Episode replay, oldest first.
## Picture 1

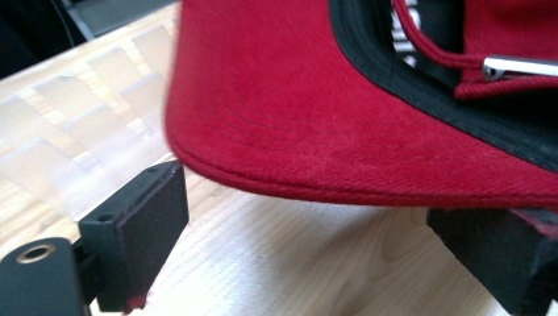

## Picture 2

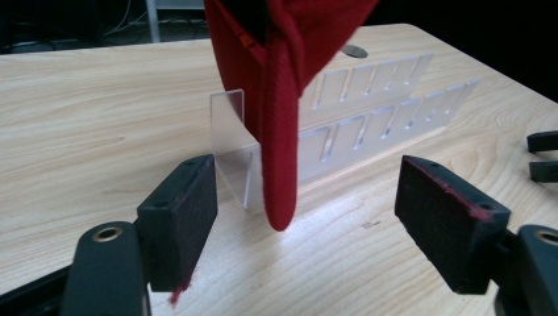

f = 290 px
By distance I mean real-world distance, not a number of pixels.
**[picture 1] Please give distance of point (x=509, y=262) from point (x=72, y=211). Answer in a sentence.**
Point (x=509, y=262) and point (x=72, y=211) are 23.7 cm apart.

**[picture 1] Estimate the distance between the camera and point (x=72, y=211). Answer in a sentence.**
The z-distance from the camera to point (x=72, y=211) is 19.6 cm.

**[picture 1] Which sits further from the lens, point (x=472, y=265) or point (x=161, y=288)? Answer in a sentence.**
Of point (x=161, y=288) and point (x=472, y=265), the camera is farther from point (x=161, y=288).

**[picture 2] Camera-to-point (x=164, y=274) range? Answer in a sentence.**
Along the camera's viewing axis, point (x=164, y=274) is 7.1 cm out.

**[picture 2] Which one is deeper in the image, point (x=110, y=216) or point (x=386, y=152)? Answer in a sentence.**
Of point (x=386, y=152) and point (x=110, y=216), the more distant from the viewpoint is point (x=386, y=152).

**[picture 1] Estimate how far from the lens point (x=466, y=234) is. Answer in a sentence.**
The z-distance from the camera to point (x=466, y=234) is 8.1 cm.

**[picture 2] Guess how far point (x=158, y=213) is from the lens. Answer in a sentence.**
The image puts point (x=158, y=213) at a depth of 6.6 cm.

